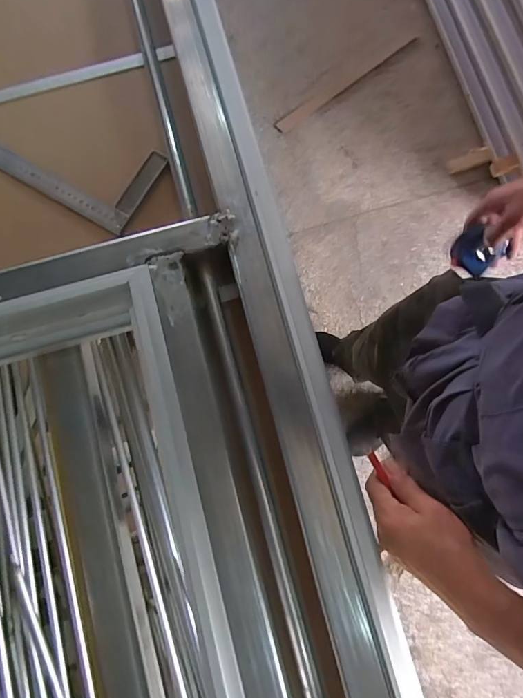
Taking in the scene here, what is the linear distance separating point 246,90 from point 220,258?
1487 millimetres

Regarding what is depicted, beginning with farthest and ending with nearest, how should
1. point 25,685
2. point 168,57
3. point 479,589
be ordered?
point 25,685 > point 168,57 > point 479,589

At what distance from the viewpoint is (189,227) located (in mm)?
429

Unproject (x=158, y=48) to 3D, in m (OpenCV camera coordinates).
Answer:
(-0.145, -0.425, 0.536)

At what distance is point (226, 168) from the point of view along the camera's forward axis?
44.2 cm

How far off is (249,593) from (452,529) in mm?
204

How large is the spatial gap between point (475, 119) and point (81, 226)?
1.571 metres

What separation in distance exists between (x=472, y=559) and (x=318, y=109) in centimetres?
168.3

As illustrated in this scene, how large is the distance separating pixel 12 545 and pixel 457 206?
5.892 ft

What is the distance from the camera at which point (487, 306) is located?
0.458m

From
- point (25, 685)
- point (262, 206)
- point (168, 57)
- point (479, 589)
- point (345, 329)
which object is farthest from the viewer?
point (345, 329)

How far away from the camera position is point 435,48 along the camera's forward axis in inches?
62.23

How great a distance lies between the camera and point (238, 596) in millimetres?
383

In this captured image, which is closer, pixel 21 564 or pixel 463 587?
pixel 463 587

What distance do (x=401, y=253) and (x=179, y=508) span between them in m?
1.305

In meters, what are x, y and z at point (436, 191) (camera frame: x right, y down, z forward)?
(0.675, -0.609, 1.467)

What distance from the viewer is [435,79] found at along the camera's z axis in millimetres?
1542

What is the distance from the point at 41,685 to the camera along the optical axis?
0.974 meters

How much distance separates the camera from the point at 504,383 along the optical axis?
0.305 metres

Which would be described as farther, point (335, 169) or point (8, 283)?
point (335, 169)

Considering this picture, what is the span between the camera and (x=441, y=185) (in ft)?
4.813

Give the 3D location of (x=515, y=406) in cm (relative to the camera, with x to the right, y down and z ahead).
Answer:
(18.9, 4.2, 28.8)
